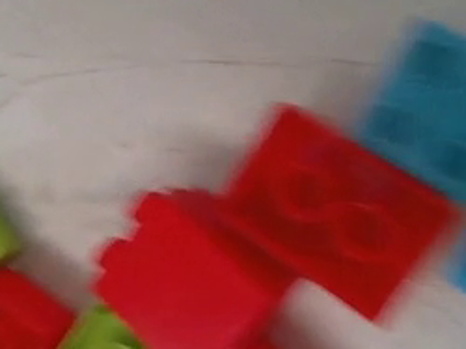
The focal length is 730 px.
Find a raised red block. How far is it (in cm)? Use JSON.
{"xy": [189, 275], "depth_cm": 17.5}
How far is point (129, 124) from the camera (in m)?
0.21
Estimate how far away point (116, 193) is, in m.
0.22
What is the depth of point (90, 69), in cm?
21.7
